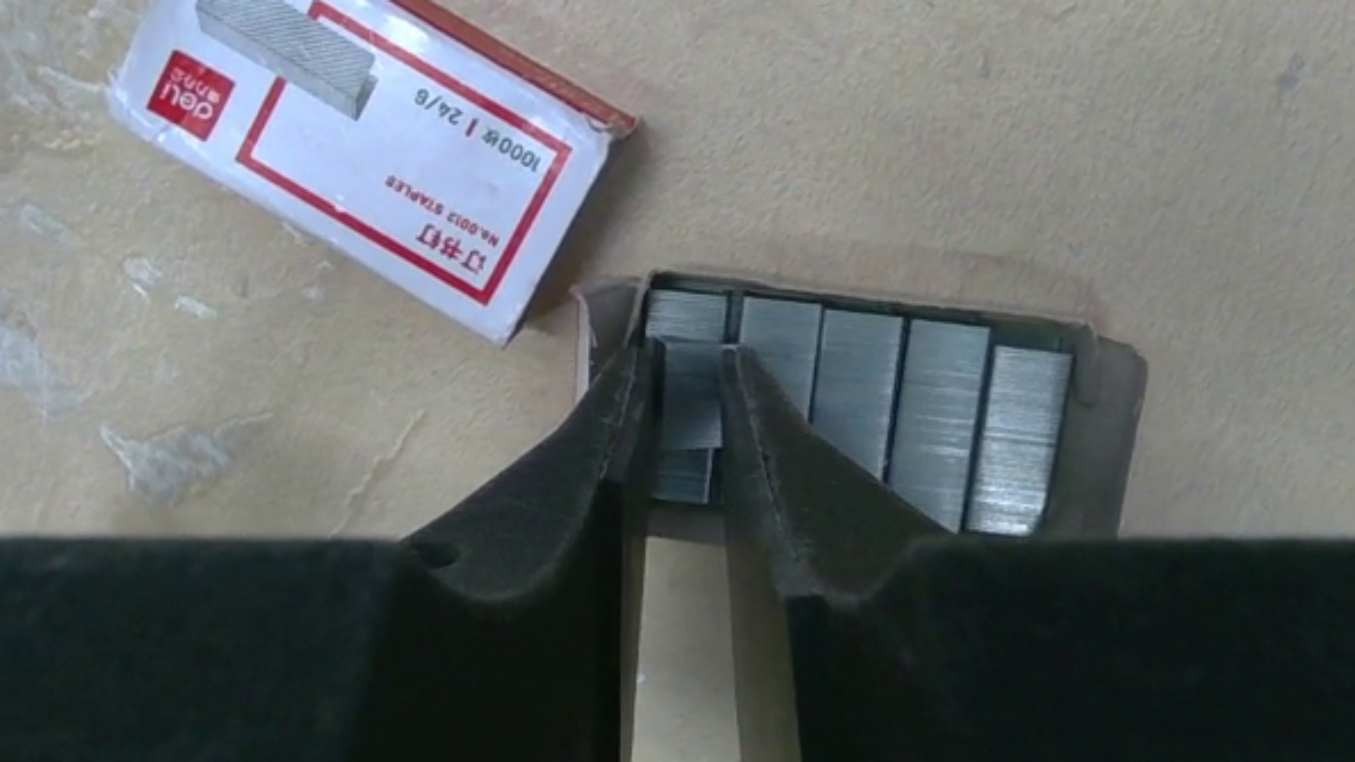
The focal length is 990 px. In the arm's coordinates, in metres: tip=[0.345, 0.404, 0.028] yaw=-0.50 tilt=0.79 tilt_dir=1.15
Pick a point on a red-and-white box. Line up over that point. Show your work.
Red-and-white box: at (404, 138)
Where the gripper would land: (687, 363)
Offset right in the image ≈ -0.039 m
Offset up in the image ≈ 0.034 m
Image right, in the arm's axes = (cos(yaw), sin(yaw)) = (cos(-0.50), sin(-0.50)) = (0.878, -0.479)
Image up, in the arm's axes = (-sin(yaw), cos(yaw)) = (0.479, 0.878)
Move = offset right × image right + offset up × image up = -0.039 × (0.878, -0.479) + 0.034 × (0.479, 0.878) = (-0.018, 0.049) m
New position = tip + move = (0.345, 0.404) + (-0.018, 0.049) = (0.327, 0.453) m
Length of the move = √((-0.018)² + 0.049²) = 0.052 m
Lined up to begin with (within 0.02 m)? 0.052 ≥ 0.02, so no
